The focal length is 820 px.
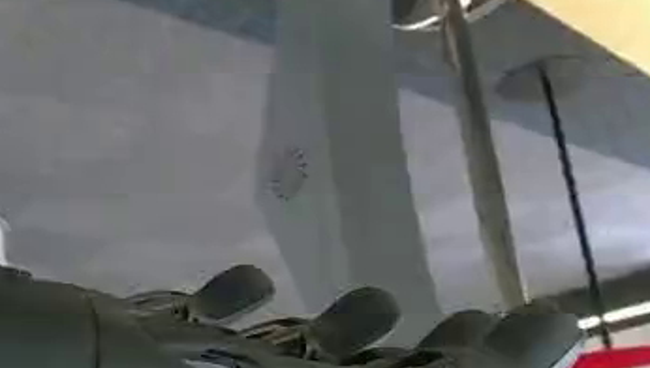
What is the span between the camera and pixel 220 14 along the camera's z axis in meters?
1.831

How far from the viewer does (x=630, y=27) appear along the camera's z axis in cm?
53.1

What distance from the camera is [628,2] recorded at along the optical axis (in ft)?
1.647

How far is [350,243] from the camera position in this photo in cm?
127.5

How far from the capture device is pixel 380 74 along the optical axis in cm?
150.1

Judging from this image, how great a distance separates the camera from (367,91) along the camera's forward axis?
1.456 m

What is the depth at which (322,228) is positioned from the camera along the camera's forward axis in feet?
4.289
